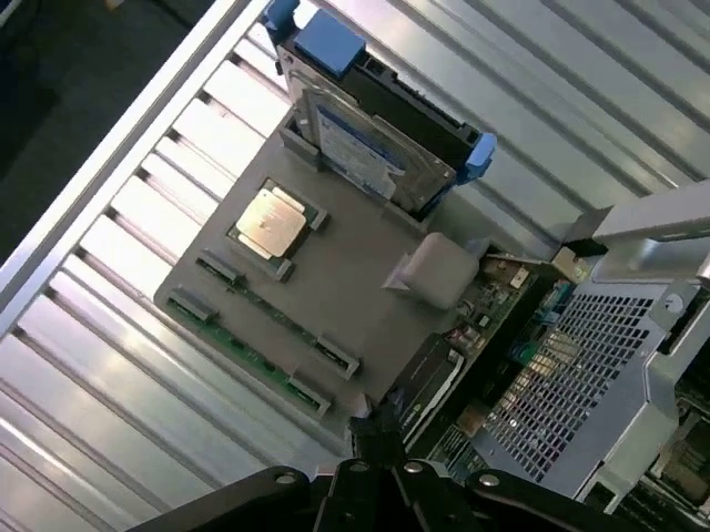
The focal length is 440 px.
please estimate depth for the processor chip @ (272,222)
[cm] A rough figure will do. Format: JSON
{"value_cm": 33}

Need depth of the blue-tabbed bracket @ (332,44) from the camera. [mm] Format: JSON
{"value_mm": 193}

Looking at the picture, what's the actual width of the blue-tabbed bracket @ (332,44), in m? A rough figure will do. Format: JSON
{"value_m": 0.03}

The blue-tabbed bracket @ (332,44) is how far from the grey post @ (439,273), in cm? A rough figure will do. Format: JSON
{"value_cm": 11}

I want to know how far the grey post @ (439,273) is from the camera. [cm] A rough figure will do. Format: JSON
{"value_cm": 21}

